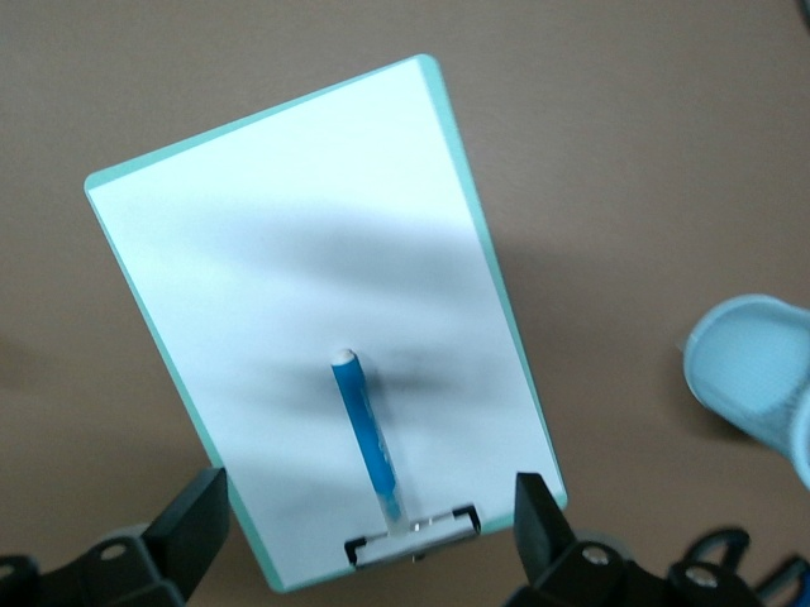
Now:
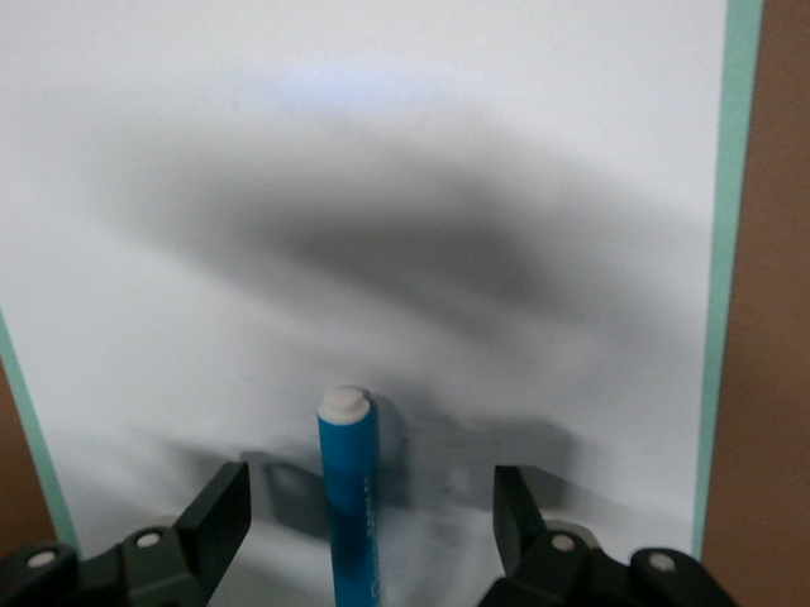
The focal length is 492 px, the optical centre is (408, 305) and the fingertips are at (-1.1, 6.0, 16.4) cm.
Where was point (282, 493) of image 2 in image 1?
[319, 394]
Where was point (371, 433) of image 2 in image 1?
[357, 365]
